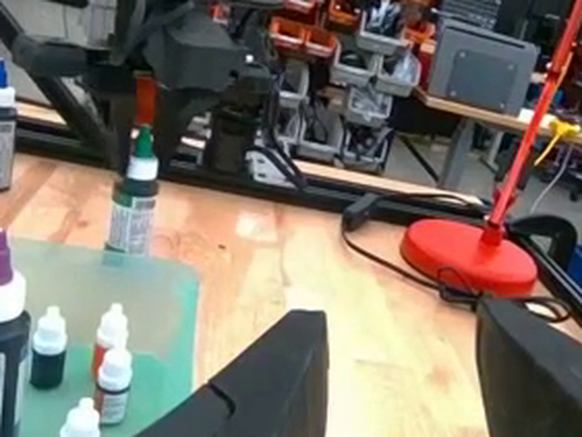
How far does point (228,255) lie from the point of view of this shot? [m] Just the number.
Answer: 0.605
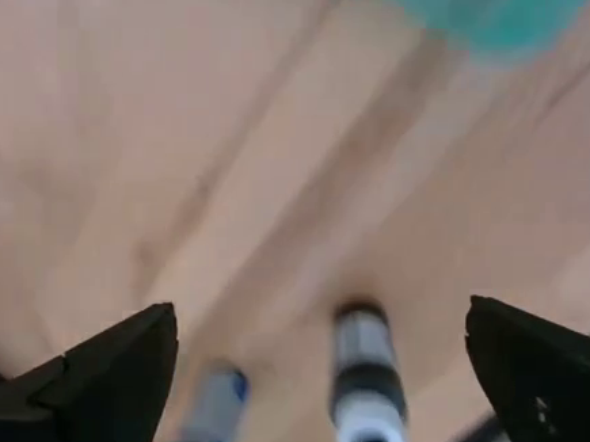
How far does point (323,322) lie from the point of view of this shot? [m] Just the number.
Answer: 0.282
